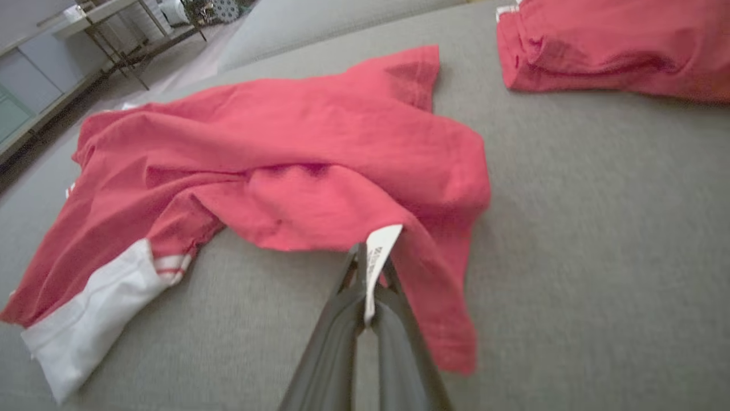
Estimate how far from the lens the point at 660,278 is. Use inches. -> Estimated at 5.0 inches.
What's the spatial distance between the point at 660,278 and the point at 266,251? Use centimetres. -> Approximately 21.5 centimetres.
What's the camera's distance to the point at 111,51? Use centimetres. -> That's 206.0 centimetres.
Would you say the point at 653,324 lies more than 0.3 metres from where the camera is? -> no
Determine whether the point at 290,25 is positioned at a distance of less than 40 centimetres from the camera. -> no
